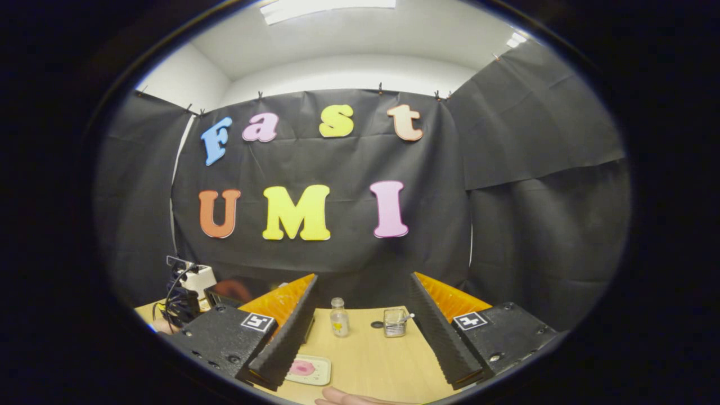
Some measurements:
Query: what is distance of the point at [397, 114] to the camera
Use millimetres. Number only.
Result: 915
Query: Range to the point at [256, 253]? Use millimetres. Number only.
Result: 786
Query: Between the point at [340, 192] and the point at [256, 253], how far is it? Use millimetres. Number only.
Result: 571
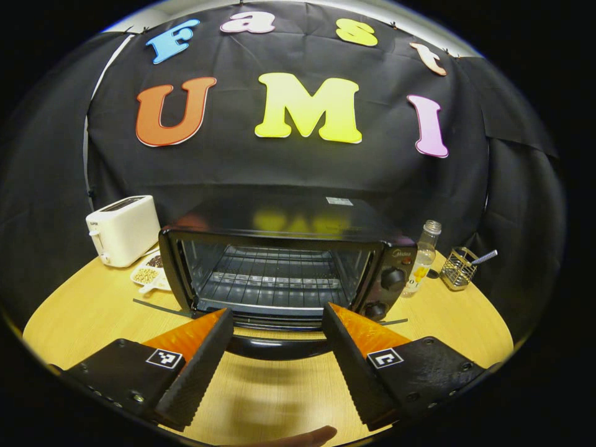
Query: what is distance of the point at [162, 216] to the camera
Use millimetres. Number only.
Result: 593
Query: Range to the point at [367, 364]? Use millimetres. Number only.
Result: 63
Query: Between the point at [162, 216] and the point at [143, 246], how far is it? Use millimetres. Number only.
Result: 198
